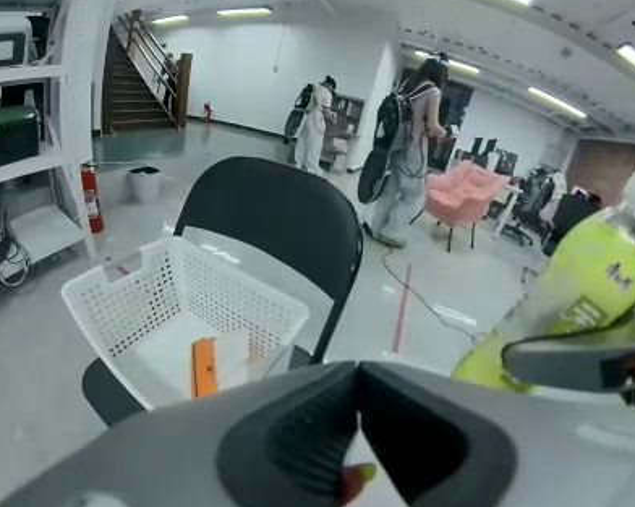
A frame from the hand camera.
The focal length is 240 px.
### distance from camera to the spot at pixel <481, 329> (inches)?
About 50.2 in.

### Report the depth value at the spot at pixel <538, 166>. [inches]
About 152.3 in.

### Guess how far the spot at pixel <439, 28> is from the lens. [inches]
About 106.9 in.

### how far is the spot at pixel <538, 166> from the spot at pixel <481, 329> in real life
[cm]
About 520.5 cm.

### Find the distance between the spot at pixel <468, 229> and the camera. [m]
About 2.865 m.

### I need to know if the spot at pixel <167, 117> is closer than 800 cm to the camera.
Yes.

